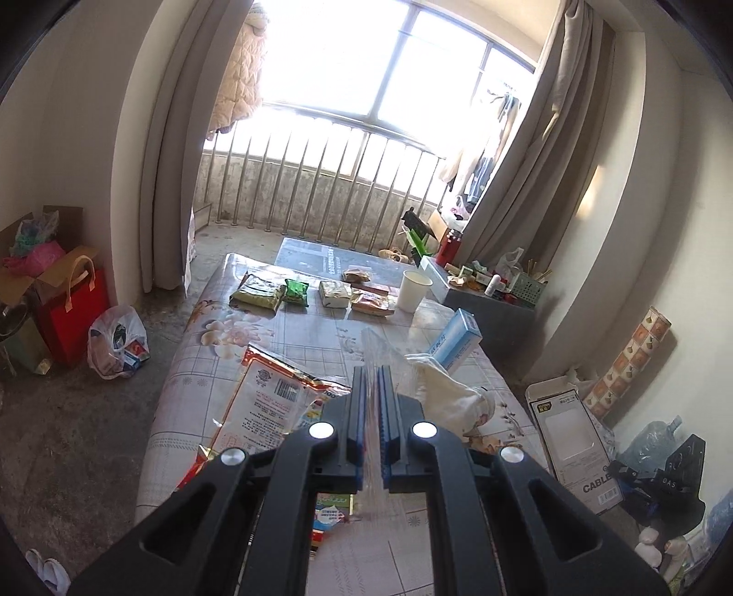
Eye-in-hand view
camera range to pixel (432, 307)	74.8 cm
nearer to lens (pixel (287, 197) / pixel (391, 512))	pixel (391, 512)
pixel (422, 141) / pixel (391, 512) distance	239.4 cm
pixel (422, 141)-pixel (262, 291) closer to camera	pixel (262, 291)
